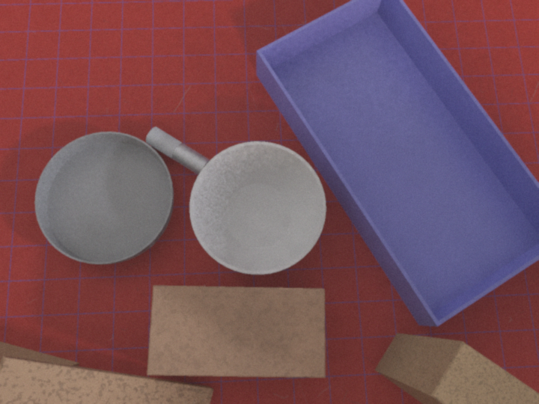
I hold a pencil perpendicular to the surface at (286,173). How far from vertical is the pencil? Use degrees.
about 50°
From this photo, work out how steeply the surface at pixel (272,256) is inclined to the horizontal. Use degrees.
about 48°
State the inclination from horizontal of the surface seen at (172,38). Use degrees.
about 0°
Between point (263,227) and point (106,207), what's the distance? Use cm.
about 11.8cm
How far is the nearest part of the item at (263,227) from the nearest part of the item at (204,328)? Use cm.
about 0.9cm
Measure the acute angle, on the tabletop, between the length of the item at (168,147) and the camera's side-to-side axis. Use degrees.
about 32°
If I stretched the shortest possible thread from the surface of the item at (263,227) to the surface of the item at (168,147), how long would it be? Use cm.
about 1.5cm
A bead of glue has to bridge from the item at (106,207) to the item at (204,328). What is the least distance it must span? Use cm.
about 3.0cm
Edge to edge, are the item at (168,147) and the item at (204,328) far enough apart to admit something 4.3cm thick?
yes
